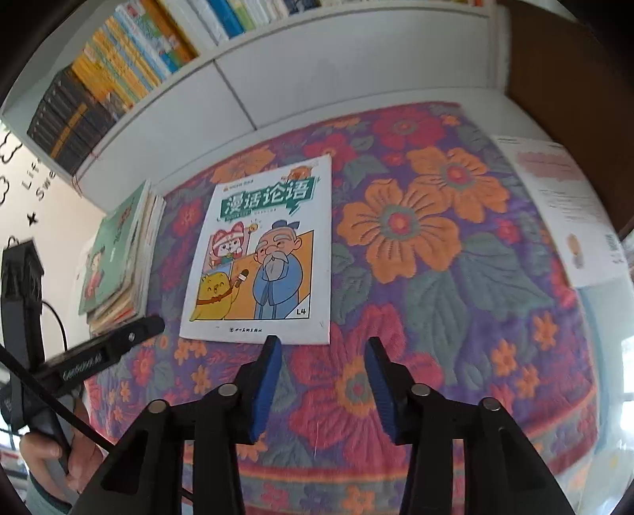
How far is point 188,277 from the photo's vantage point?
27.0 cm

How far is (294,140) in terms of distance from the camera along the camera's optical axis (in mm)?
316

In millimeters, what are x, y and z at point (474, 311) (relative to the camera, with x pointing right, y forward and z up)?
(124, 166, -26)

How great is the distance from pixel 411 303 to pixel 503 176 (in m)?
0.189

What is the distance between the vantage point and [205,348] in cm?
22.6

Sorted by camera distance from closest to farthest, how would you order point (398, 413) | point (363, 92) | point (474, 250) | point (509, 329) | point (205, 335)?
1. point (398, 413)
2. point (509, 329)
3. point (474, 250)
4. point (205, 335)
5. point (363, 92)

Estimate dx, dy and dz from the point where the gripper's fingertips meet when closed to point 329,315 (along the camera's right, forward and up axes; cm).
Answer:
(0.7, 6.8, 0.7)

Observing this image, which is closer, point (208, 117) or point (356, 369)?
point (356, 369)

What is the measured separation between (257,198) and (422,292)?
0.210 metres

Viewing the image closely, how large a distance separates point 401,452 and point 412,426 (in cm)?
12.0

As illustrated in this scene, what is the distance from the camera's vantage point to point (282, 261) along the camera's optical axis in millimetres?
230

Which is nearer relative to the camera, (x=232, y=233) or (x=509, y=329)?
(x=509, y=329)

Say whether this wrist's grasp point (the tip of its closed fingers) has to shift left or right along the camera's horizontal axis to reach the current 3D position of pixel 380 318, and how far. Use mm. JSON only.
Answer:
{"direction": "right", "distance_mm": 47}

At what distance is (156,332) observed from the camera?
17.4cm

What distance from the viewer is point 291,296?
8.40 inches

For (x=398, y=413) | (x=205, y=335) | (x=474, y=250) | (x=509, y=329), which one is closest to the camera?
(x=398, y=413)

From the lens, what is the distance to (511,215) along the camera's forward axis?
18.2 centimetres

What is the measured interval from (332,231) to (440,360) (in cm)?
15.1

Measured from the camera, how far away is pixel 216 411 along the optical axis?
0.210 ft

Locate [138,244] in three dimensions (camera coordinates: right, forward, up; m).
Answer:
(-0.266, 0.284, 0.051)

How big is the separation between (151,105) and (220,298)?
1.273ft

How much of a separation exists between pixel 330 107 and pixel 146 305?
0.426 meters

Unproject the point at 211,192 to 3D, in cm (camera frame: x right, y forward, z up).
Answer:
(-16.2, 32.4, 13.0)

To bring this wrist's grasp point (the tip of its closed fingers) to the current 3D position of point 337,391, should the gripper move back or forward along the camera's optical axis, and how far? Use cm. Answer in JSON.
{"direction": "forward", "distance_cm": 4.7}

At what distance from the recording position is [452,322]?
0.170 metres

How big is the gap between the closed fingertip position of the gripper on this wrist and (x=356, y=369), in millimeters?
66

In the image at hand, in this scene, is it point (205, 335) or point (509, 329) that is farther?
point (205, 335)
